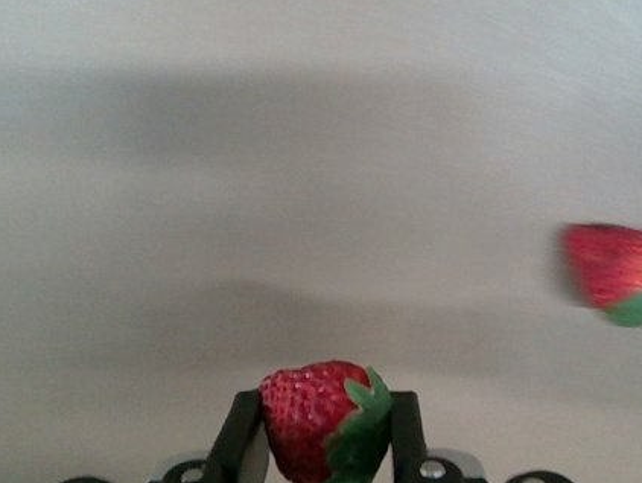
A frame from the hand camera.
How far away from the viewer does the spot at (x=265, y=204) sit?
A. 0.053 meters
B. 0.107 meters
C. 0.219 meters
C

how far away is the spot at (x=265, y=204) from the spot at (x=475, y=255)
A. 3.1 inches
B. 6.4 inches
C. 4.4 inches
A

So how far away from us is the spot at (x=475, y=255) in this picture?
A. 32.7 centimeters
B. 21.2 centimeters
B

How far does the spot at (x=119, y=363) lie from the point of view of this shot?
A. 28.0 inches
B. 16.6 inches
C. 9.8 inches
C

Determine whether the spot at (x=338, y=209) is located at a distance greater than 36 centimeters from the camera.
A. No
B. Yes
A

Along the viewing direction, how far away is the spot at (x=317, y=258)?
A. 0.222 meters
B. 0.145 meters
A

